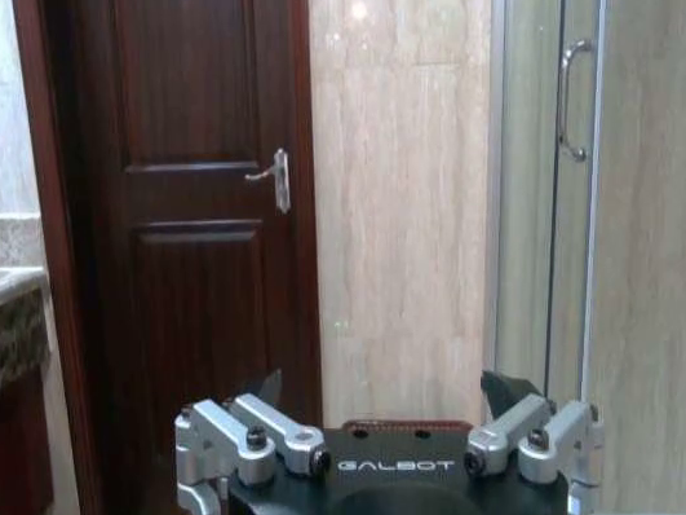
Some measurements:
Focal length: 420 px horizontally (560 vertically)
What's the depth of the spot at (151, 247) in this frame?
About 1.39 m
Can you tell me whether the spot at (534, 40) or the spot at (158, 251) is closer to the camera?
The spot at (534, 40)
What's the camera's distance to the spot at (7, 117)?
About 1.26 m
what depth is the spot at (207, 16) at
About 1.26 m
